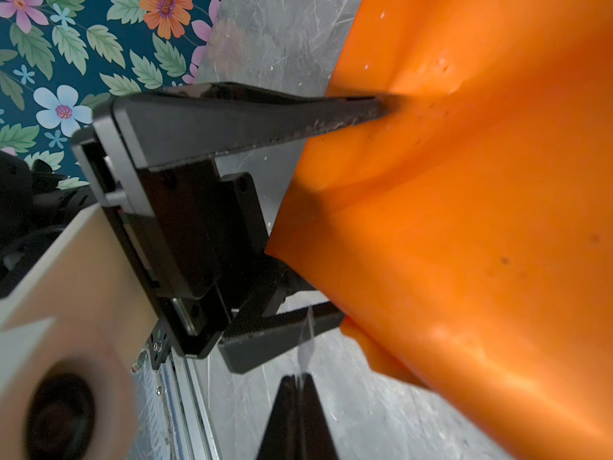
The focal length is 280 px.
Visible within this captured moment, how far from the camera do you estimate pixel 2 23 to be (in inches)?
17.04

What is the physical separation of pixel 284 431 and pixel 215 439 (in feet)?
0.786

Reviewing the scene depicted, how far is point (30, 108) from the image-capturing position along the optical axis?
1.618ft

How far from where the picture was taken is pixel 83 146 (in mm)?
91

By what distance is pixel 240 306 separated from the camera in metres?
0.136

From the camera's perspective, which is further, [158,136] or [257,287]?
[257,287]

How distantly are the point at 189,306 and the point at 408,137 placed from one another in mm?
107

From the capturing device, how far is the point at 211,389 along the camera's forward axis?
0.277m

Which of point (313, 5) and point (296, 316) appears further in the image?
point (313, 5)

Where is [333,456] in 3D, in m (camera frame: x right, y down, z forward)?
(0.006, 0.050, 0.067)

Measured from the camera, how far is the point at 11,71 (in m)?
0.461

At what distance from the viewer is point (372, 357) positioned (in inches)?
2.95

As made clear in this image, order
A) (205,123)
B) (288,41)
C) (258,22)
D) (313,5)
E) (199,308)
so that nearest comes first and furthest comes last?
(205,123), (199,308), (313,5), (288,41), (258,22)

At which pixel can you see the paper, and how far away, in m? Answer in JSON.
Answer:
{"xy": [503, 204], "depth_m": 0.055}

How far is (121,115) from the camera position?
0.080 m

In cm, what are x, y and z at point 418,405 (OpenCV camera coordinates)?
(5.4, 8.0, 13.9)

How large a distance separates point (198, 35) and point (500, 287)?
27.82 inches

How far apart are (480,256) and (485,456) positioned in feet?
0.363
